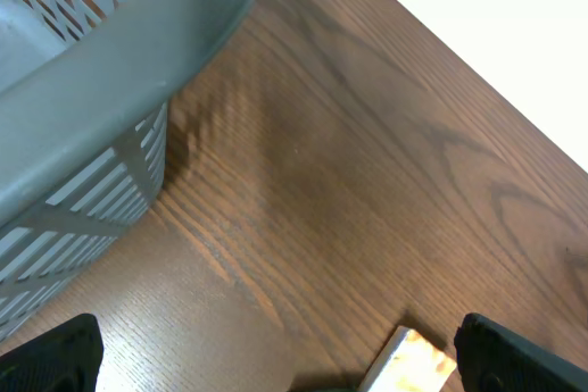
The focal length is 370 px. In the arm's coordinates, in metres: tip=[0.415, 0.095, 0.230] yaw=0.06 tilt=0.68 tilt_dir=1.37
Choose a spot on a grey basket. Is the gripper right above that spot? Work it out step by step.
Grey basket: pixel (36, 153)
Where the gripper would land: (217, 294)
Error right in the picture ≈ -0.055 m
Error up in the picture ≈ 0.040 m
Picture right, in the arm's axes = (cos(yaw), sin(yaw)) = (cos(0.06), sin(0.06)) = (0.998, 0.060)
Picture up, in the arm's axes = (-sin(yaw), cos(yaw)) = (-0.060, 0.998)
Move = error right · picture right + error up · picture up = -0.055 · (0.998, 0.060) + 0.040 · (-0.060, 0.998) = (-0.057, 0.037) m
Goal = tip + move = (0.415, 0.095) + (-0.057, 0.037) = (0.358, 0.132) m
Length of the move = √((-0.057)² + 0.037²) = 0.068 m
Lined up (within 0.02 m)? 0.068 ≥ 0.02, so no
